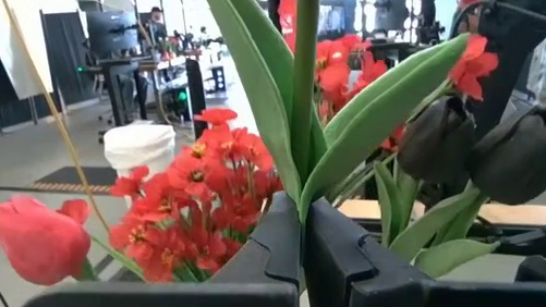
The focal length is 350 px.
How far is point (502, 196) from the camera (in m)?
0.160
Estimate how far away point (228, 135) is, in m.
0.251
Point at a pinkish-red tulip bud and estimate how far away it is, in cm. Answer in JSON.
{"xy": [36, 240], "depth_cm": 15.0}
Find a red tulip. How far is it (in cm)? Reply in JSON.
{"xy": [304, 75], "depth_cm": 9.4}
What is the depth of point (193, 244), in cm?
21.5
